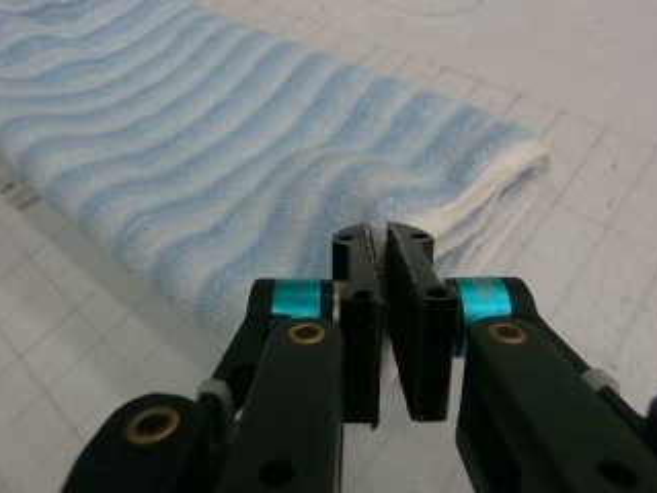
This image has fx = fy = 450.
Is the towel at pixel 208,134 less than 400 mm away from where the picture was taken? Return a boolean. True
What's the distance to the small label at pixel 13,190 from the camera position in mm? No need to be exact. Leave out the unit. 210
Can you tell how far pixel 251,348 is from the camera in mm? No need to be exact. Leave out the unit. 74
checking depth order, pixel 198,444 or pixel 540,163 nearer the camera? pixel 198,444
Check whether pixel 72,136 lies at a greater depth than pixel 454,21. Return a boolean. False
